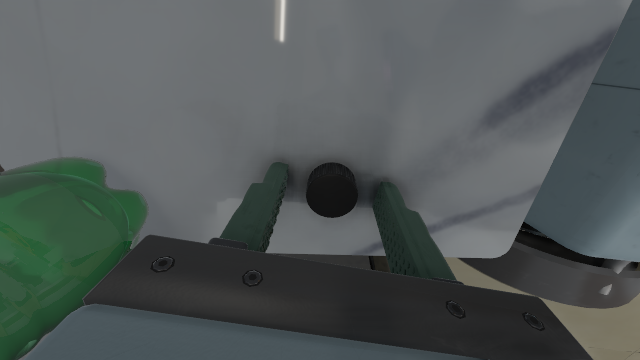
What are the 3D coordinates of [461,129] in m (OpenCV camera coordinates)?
(0.079, -0.028, 0.135)

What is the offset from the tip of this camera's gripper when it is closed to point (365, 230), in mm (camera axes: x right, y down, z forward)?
(25, 32, 18)

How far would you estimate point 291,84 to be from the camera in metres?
0.127

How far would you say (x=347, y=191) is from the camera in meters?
0.137

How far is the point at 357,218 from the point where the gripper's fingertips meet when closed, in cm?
3.2

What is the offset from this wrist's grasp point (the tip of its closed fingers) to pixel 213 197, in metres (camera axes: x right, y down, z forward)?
(-0.080, 0.008, 0.010)

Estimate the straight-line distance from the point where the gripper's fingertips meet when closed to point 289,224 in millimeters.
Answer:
44

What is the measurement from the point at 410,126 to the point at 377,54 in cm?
4.2

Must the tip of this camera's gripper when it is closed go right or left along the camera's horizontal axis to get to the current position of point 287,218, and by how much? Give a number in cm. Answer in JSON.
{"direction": "left", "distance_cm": 3.0}

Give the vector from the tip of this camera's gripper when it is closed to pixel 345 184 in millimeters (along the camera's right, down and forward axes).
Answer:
(7, -1, -17)

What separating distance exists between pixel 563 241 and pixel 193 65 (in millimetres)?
400

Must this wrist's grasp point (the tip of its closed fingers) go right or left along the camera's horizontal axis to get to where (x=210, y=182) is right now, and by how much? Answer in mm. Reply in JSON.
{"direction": "left", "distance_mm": 79}

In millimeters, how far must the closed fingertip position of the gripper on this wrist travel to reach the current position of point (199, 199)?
91

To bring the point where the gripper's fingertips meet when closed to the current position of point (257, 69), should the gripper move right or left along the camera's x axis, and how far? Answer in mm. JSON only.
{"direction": "left", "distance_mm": 40}

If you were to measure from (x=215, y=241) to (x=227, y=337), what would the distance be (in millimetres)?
38

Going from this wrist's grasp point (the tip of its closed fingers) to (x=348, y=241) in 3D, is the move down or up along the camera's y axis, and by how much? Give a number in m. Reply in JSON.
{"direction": "down", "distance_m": 0.041}

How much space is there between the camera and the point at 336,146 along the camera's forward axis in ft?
0.466

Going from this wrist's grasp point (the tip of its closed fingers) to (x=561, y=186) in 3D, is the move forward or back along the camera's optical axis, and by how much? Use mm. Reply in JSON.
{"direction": "forward", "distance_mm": 122}

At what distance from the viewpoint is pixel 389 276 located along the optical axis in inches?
2.56

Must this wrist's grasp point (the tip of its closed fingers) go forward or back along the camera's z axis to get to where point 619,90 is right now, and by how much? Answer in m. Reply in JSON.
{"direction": "forward", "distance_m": 0.077}
